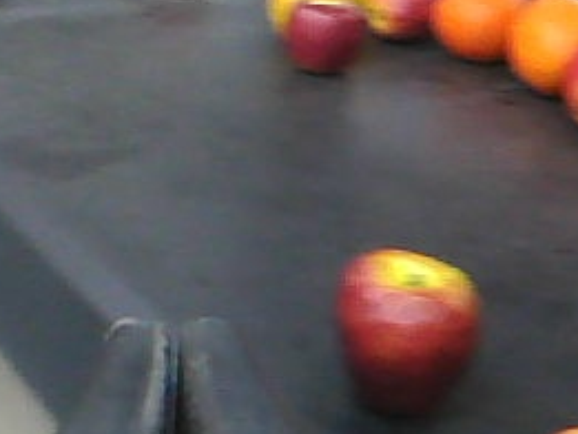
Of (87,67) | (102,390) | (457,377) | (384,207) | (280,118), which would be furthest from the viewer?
(87,67)

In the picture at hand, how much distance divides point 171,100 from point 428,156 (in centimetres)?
24.1

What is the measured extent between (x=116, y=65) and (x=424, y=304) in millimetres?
598

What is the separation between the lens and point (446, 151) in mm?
945

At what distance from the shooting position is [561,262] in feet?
2.566

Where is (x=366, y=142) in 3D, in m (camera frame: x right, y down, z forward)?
(0.066, -0.064, 0.951)

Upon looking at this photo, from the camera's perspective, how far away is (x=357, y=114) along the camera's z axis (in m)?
1.010

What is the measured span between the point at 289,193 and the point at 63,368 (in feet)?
0.974

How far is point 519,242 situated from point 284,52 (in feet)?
1.439

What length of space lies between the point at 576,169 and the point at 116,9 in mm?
572

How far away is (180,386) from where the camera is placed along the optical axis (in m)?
0.103

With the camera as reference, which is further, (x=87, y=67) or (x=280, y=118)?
(x=87, y=67)

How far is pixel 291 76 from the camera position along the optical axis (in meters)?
1.095

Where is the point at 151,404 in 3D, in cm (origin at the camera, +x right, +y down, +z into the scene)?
(-1.2, 1.6, 9.7)

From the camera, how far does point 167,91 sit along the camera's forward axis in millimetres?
1022

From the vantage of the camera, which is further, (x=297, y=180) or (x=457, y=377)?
(x=297, y=180)

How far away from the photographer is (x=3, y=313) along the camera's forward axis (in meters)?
0.658

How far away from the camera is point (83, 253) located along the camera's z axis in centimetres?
58.6

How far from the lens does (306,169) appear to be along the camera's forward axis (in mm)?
887

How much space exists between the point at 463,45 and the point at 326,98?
7.70 inches

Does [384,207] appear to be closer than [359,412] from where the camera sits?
No

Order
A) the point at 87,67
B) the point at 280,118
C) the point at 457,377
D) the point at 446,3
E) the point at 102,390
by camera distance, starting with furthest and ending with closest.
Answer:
the point at 446,3 → the point at 87,67 → the point at 280,118 → the point at 457,377 → the point at 102,390

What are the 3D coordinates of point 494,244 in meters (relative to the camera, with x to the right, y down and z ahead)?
(0.144, 0.019, 0.798)
